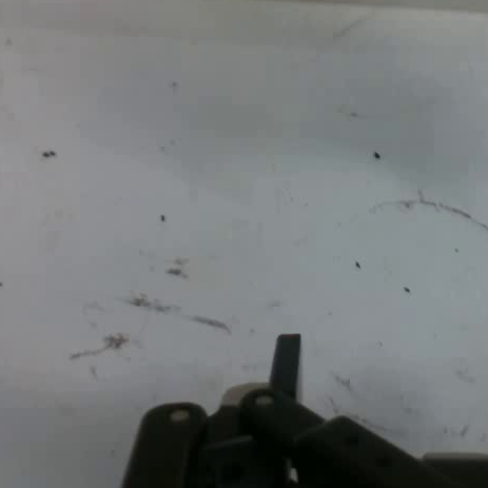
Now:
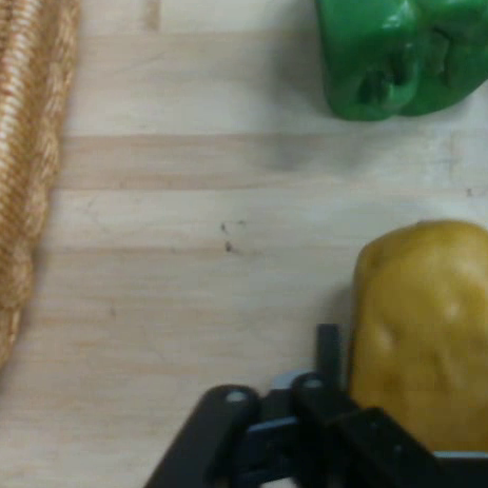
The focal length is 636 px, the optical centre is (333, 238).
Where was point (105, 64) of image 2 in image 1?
out of view
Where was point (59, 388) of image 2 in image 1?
out of view
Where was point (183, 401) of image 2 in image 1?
out of view
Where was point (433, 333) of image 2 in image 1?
out of view
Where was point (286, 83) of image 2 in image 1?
out of view
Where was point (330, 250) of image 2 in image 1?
out of view
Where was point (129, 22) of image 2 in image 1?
out of view
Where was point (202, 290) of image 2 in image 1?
out of view
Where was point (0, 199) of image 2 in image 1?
out of view
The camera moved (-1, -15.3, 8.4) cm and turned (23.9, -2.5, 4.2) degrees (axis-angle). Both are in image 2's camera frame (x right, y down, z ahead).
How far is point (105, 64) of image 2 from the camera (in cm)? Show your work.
Same point in image 1: out of view, so can't triangulate
Depth by eye: about 26.7 cm
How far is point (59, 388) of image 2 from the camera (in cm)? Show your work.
Same point in image 1: out of view, so can't triangulate
Depth by eye: about 23.2 cm
